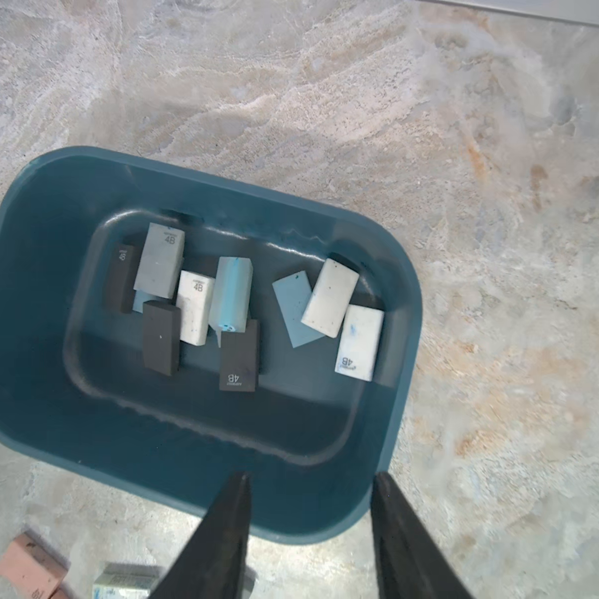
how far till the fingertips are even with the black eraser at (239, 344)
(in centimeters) Still 12.3 cm.
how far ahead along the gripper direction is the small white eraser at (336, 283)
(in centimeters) 14.3 cm more.
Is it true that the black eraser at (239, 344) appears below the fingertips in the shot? No.
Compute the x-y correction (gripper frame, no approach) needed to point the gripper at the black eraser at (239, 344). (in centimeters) You'd move 5.0 cm left and 3.5 cm down.
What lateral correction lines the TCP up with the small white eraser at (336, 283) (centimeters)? Just about 1.3 cm right.
